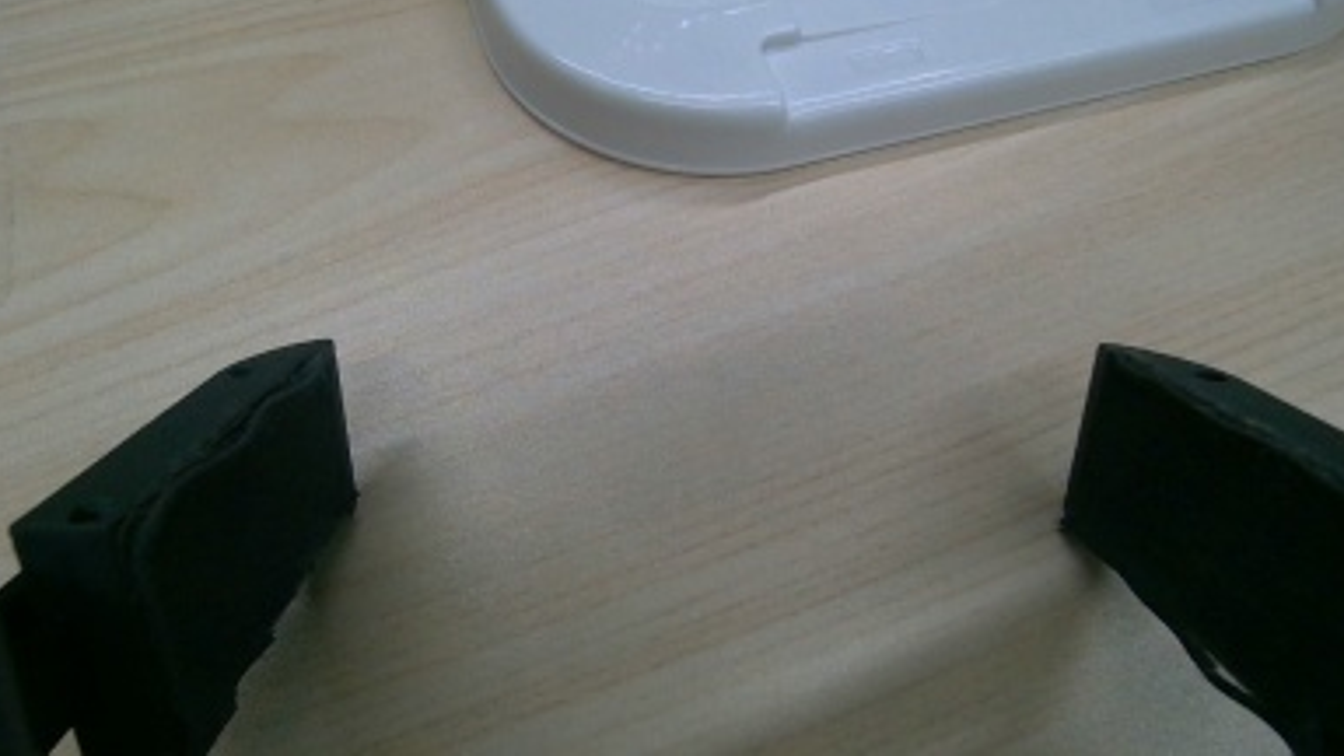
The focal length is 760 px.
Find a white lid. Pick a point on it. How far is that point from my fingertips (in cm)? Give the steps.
Where the fingertips would meet: at (705, 386), depth ≈ 11.4 cm
White lid: at (950, 36), depth ≈ 12.1 cm
Ahead = object depth - fingertip depth = 12.1 - 11.4 = 0.7 cm
Right of the fingertips ≈ 4.0 cm
Down from the fingertips ≈ -5.6 cm
Total distance = √(ahead² + right² + down²) = √(0.7² + 4.0² + (-5.6)²) = 6.9 cm
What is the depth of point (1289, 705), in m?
0.06
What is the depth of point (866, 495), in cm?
9.9
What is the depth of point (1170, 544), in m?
0.07
